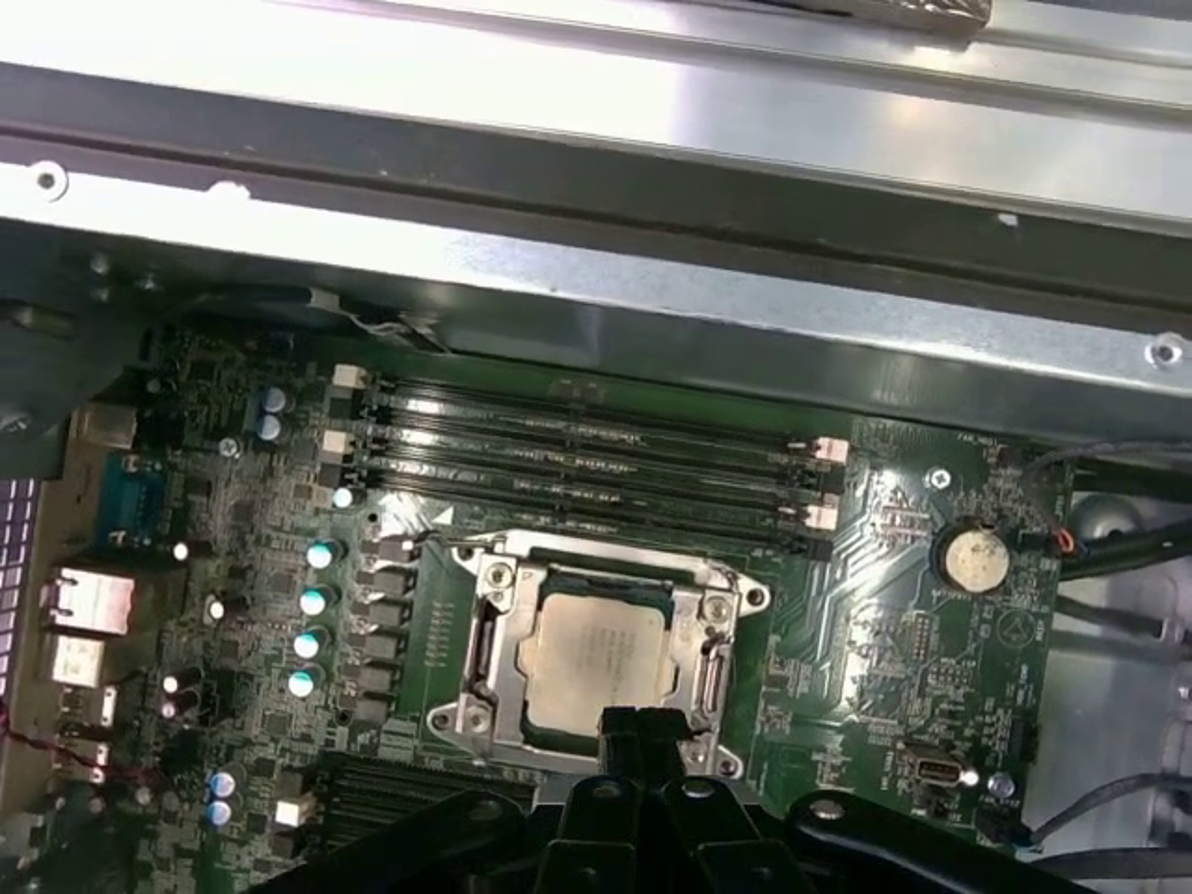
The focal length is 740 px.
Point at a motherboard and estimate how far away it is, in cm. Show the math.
Location: (433, 554)
Edges: (125, 603), (1039, 684)
Size in pixels = √((1039 - 125)² + (684 - 603)²) = 918 px
Physical size ≈ 28.6 cm
Distance from the camera = focal length · physical size / size in pixels = 740 · 28.6 / 918 = 23.1 cm
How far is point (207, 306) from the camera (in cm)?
20.4
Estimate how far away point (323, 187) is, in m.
0.09
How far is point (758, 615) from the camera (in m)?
0.24
